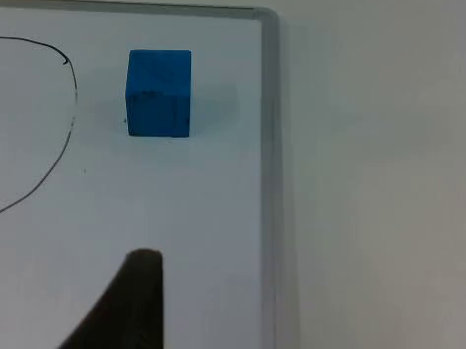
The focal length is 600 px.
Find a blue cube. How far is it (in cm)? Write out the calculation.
Pixel: (161, 94)
Edge pixels: (157, 135), (159, 50)
Size in the image = √((159 - 157)² + (135 - 50)²) = 85 px
Real size ≈ 6.7 cm
Depth = focal length × real size / size in the image = 600 × 6.7 / 85 = 47.3 cm
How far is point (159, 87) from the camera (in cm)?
44.0
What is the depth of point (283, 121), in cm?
48.9
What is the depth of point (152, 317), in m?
0.096
